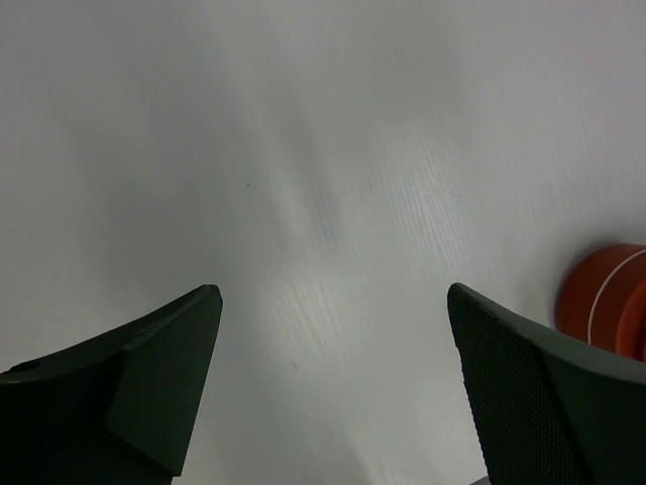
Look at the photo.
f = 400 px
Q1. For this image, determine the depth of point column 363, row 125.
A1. about 0.278 meters

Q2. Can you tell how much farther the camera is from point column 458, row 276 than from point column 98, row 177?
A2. about 0.058 meters

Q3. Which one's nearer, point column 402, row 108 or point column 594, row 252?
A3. point column 402, row 108

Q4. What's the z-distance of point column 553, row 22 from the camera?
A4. about 0.296 meters

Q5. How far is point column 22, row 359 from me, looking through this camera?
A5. about 0.253 meters

